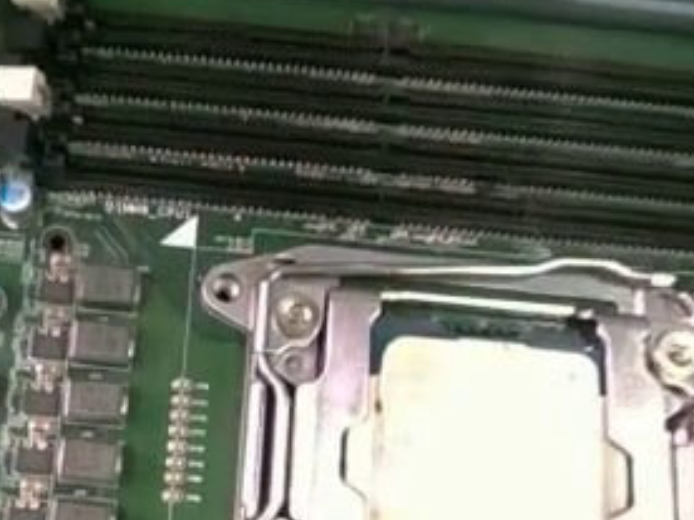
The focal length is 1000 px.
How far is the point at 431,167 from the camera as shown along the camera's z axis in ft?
0.650

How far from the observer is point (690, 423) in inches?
7.53

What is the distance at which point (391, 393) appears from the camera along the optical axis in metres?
0.180

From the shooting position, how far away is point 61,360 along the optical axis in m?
0.176

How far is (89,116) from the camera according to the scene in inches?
7.31

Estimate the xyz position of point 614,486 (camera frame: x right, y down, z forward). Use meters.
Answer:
(0.045, 0.039, 0.185)

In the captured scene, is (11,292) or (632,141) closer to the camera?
(11,292)

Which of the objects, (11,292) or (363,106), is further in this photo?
(363,106)

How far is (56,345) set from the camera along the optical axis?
176mm

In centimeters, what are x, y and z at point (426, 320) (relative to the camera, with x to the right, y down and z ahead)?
(1.4, 1.1, 18.7)

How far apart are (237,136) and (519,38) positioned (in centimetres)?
6.2

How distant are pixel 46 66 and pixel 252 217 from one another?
48 millimetres

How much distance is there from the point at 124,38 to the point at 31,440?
0.079 metres

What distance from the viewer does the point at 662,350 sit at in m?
0.193

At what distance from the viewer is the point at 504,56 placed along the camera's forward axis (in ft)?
0.680

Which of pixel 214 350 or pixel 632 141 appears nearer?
pixel 214 350

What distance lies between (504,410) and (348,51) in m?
0.075

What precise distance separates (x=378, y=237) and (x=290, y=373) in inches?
1.26

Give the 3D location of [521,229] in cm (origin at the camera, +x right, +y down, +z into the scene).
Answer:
(3.2, -0.6, 19.9)

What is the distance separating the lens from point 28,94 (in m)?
0.168
